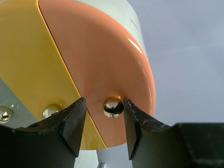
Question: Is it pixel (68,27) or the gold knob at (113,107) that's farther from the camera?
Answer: the gold knob at (113,107)

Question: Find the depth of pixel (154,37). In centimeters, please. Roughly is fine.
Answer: 53 cm

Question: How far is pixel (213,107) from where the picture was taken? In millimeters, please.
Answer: 532 mm

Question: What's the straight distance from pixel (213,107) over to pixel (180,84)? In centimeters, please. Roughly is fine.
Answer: 15 cm

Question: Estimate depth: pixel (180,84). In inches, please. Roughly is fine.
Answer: 21 in

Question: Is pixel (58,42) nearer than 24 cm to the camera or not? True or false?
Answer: true

